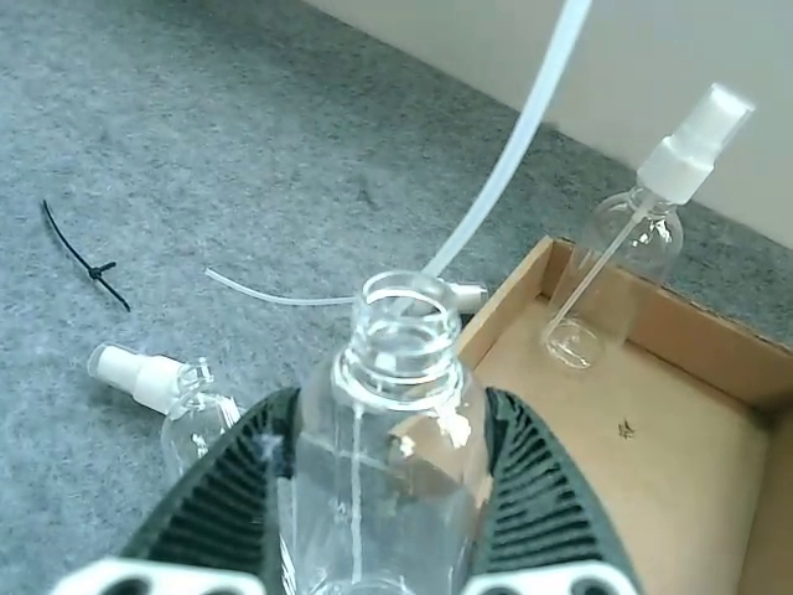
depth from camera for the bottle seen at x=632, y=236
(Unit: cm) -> ~24.0 centimeters.
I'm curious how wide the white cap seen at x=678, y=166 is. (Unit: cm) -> ~1.7 centimeters.
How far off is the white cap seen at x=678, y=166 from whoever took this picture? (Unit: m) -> ~0.214 meters.
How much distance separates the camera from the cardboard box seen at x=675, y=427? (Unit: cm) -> ~28.0 centimeters.
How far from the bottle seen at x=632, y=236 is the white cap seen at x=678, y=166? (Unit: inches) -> ~1.4 inches.
